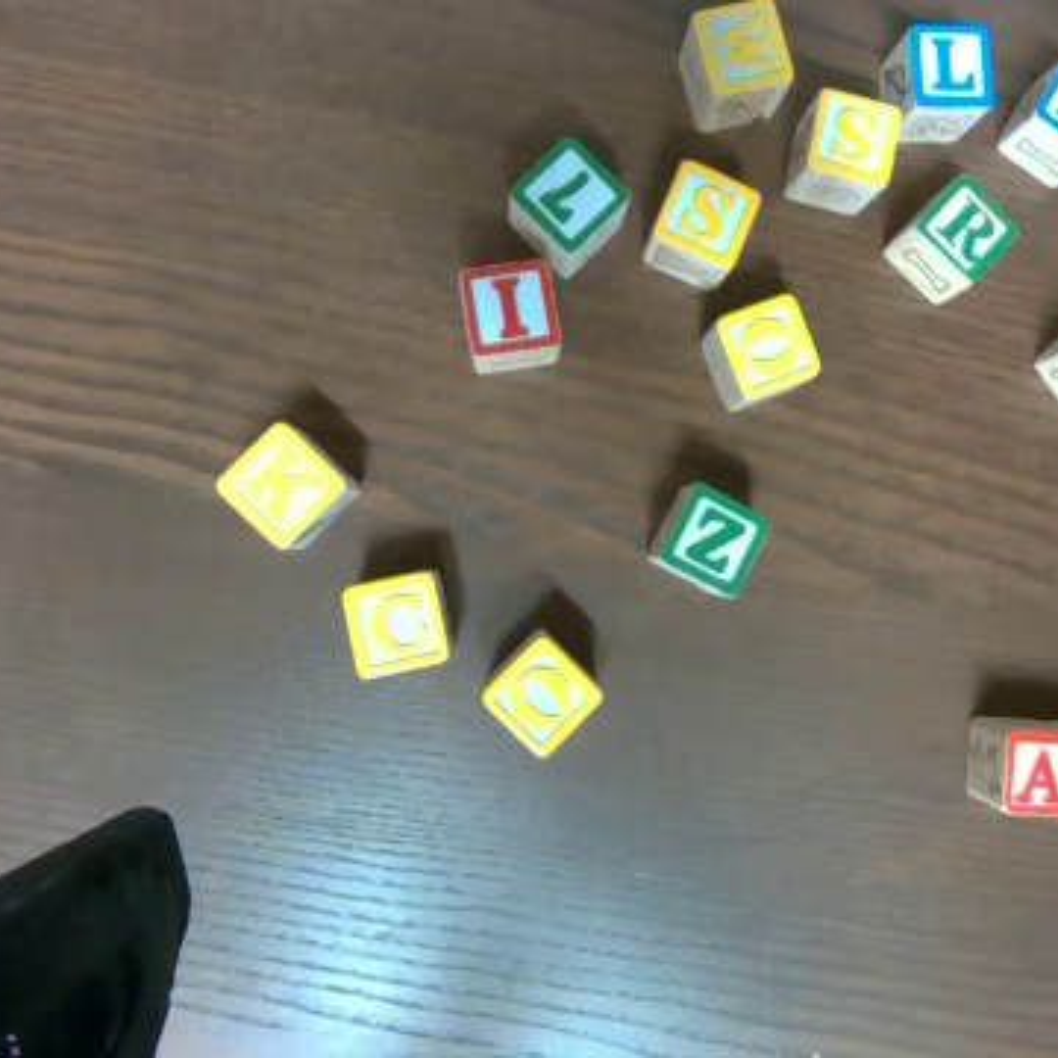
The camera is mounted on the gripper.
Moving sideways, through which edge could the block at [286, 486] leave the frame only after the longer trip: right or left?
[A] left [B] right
B
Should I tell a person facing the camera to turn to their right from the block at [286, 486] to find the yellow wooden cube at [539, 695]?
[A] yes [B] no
B
